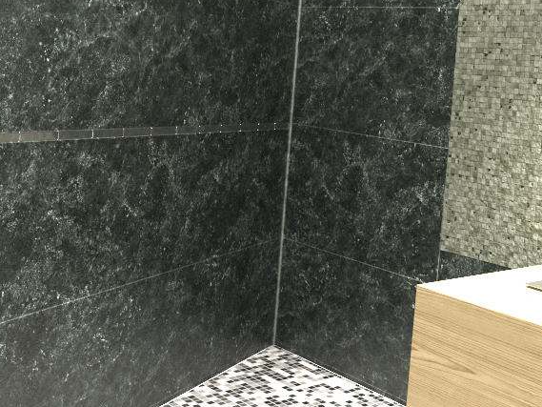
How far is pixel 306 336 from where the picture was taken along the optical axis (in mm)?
3980

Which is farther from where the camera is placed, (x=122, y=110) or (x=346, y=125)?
(x=346, y=125)

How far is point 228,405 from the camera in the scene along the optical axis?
3.46m

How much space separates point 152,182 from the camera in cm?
318

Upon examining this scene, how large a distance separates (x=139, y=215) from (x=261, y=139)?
0.85 meters

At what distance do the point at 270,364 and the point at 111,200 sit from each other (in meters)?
1.29

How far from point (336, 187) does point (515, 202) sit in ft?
3.38

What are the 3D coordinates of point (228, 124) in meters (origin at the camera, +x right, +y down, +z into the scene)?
(-0.17, -0.33, 3.56)

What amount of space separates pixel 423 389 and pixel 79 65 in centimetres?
145

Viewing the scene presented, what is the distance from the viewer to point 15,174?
2.62m

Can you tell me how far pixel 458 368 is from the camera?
7.62ft

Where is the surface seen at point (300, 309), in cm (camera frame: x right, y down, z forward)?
(14, 49, 401)

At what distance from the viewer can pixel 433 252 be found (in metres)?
3.27

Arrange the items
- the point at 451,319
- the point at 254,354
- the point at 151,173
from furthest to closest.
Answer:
the point at 254,354 > the point at 151,173 > the point at 451,319

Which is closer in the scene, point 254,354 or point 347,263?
point 347,263

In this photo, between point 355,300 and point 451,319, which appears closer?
point 451,319

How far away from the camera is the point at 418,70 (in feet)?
10.8

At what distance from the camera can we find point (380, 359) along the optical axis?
11.7 feet

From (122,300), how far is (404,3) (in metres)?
1.56

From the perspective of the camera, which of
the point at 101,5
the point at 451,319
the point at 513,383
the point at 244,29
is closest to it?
the point at 513,383

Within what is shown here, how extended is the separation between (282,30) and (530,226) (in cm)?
156

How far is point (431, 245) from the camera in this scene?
3.28m

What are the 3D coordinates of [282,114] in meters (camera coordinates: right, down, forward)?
(0.05, -0.41, 3.95)
